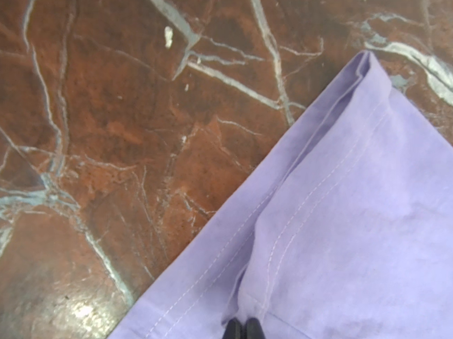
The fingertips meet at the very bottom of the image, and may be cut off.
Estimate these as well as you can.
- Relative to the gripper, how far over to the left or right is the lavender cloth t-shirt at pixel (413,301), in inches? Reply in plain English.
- The lateral move that lines the hand up with the lavender cloth t-shirt is 3.6 in right.
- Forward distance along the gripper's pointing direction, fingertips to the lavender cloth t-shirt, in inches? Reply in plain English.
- Moving straight along its axis, the tool tip reaches the level of the lavender cloth t-shirt after 1.0 in.
